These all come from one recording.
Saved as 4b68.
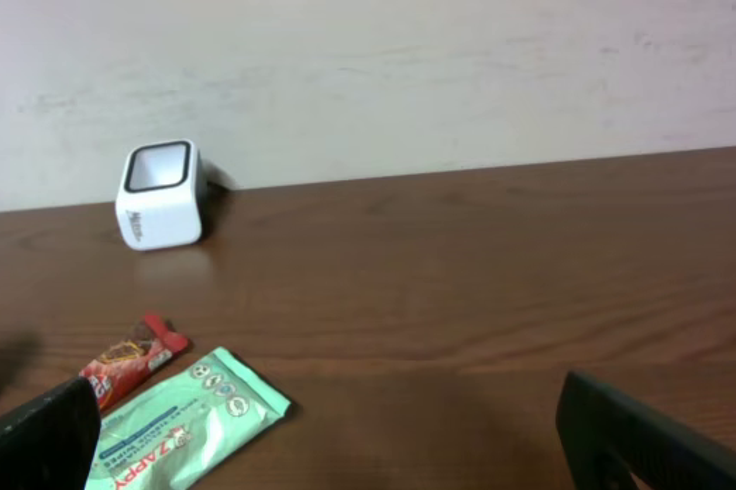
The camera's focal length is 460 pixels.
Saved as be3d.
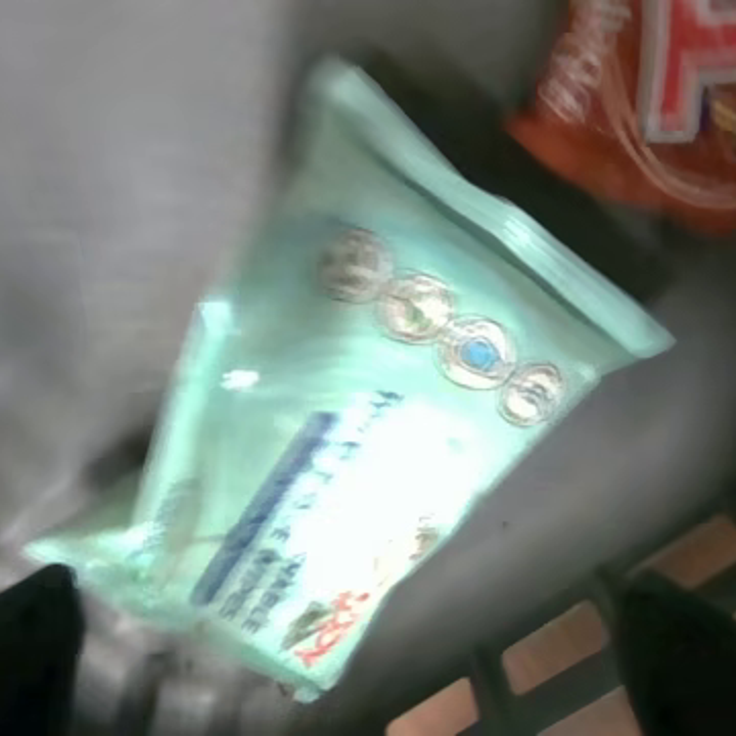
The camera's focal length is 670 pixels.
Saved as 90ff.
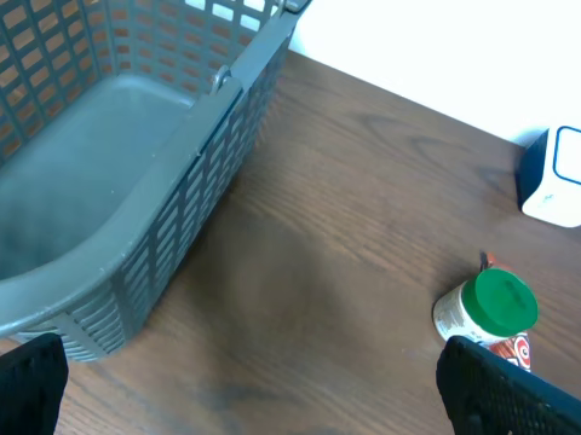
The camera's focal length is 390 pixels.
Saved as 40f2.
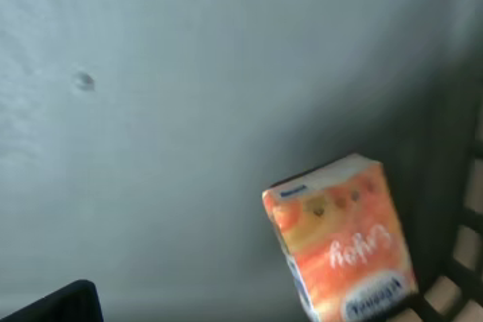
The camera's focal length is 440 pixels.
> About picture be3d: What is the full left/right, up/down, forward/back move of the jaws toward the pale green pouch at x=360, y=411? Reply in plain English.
4 millimetres to the right, 6 millimetres up and 45 millimetres forward in the hand's frame.
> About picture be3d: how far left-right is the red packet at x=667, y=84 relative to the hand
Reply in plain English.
I'd say 60 millimetres to the right.
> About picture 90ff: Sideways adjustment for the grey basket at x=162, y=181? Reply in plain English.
Probably 37 millimetres to the left.
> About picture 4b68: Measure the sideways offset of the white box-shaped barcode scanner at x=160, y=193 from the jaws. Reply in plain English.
That's 172 millimetres to the left.
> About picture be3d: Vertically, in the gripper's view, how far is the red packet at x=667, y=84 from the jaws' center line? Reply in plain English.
Go 66 millimetres up.
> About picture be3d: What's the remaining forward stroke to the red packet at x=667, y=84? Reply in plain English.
61 millimetres forward.
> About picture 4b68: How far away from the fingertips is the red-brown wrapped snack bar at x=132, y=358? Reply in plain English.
278 millimetres from the fingertips.
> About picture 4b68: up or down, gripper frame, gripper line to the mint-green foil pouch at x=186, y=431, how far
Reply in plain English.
Looks like 136 millimetres down.
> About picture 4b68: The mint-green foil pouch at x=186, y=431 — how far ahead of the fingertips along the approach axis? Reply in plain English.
It's 127 millimetres.
